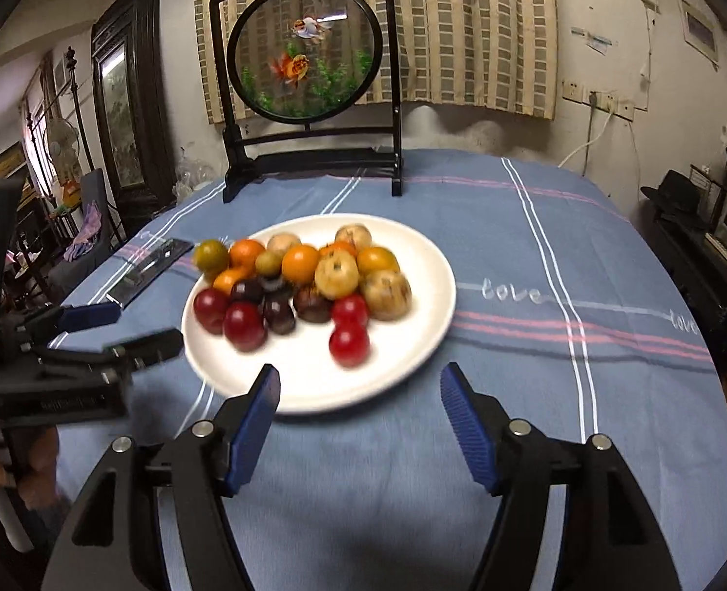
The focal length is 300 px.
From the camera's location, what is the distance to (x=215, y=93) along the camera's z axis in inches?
39.89

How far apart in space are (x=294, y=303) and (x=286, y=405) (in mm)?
111

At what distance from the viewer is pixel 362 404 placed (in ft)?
0.683

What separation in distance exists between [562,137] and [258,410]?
1.253 metres

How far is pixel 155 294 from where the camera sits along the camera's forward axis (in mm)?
328

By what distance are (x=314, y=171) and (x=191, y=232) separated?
28.4 centimetres

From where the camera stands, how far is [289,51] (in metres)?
0.397

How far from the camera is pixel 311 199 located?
0.483m

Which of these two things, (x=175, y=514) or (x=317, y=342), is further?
(x=317, y=342)

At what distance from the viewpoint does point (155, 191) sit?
4.128 feet

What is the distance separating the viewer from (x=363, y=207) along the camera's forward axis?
1.504 ft

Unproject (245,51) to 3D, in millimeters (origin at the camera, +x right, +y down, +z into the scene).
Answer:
(-224, -464, 396)

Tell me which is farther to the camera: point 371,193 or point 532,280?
point 371,193

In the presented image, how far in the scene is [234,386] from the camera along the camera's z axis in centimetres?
20.3

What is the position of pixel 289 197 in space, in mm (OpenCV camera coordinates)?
(-128, -170, 493)

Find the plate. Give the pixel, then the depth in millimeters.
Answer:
[415,335], 239 millimeters

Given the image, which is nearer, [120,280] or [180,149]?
[120,280]

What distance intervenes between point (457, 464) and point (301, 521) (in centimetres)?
10.6
